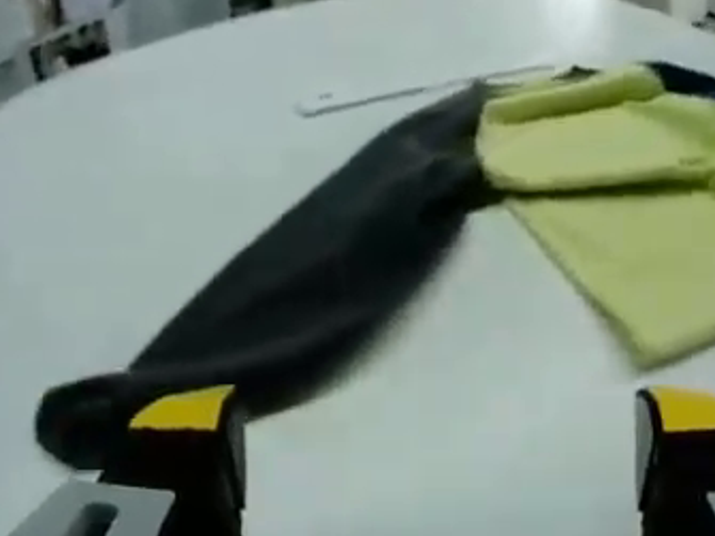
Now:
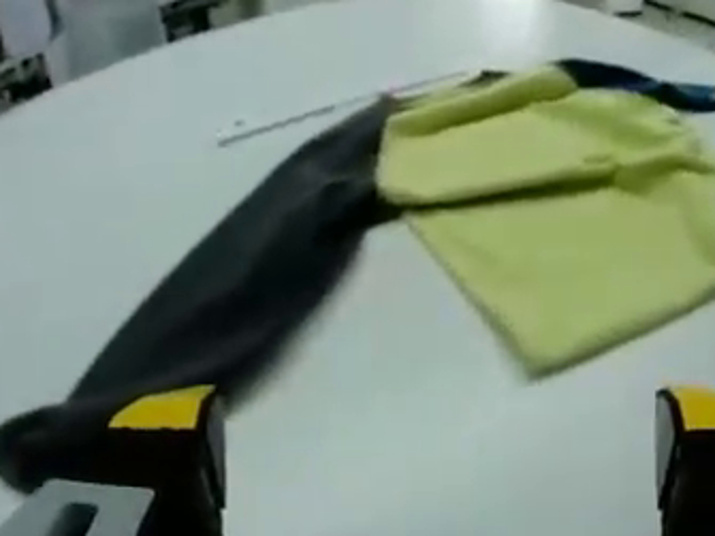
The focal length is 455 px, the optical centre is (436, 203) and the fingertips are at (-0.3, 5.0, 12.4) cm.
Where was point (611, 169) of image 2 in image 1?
[706, 173]
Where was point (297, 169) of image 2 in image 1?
[400, 143]
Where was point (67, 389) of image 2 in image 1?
[131, 357]
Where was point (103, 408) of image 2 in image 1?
[168, 383]
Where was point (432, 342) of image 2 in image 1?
[541, 329]
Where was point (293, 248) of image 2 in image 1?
[398, 222]
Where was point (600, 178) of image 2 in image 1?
[695, 180]
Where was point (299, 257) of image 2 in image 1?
[404, 232]
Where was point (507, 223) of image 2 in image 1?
[608, 217]
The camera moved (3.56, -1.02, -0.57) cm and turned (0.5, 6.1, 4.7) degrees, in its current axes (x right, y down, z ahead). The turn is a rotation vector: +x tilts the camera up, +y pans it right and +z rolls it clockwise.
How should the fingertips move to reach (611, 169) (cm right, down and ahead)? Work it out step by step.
Match in image 1: (706, 173)
Lens distortion: too large to triangulate
Depth ≈ 31.5 cm
Right of the camera ≈ 12.8 cm
Down from the camera ≈ -2.4 cm
From the fingertips = (right, down, depth) − fingertips = (12.8, -2.4, 31.5) − (-0.3, 5.0, 12.4) = (13.1, -7.4, 19.1) cm
If I closed now, would that point be between the fingertips? no
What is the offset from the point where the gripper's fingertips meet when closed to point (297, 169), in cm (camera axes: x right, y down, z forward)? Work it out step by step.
Match in image 1: (400, 143)
Lens distortion: too large to triangulate
Depth ≈ 34.5 cm
Right of the camera ≈ -10.9 cm
Down from the camera ≈ -2.6 cm
From the fingertips = (right, down, depth) − fingertips = (-10.9, -2.6, 34.5) − (-0.3, 5.0, 12.4) = (-10.6, -7.6, 22.1) cm
If I closed now, would that point be between the fingertips? no
